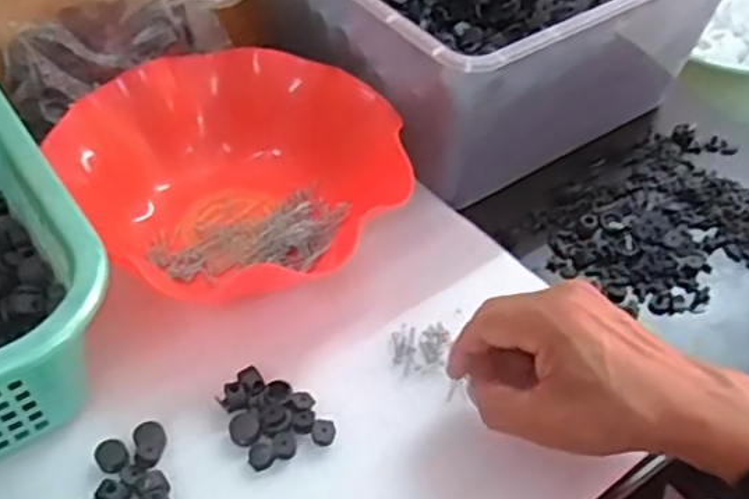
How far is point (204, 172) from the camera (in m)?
0.499
